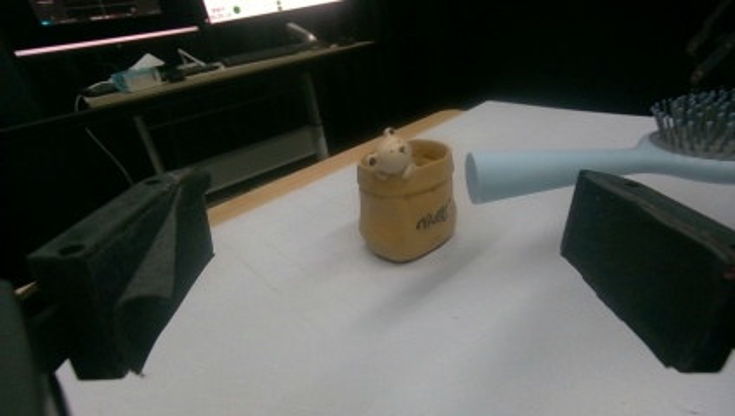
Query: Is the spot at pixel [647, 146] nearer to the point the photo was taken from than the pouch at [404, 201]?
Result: Yep.
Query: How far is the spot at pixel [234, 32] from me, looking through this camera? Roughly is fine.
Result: Depth: 1531mm.
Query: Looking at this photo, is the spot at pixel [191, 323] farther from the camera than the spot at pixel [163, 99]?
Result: Nope.
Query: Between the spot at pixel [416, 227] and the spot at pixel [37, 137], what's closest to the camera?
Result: The closer one is the spot at pixel [416, 227].
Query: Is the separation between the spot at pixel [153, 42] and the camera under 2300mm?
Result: Yep.
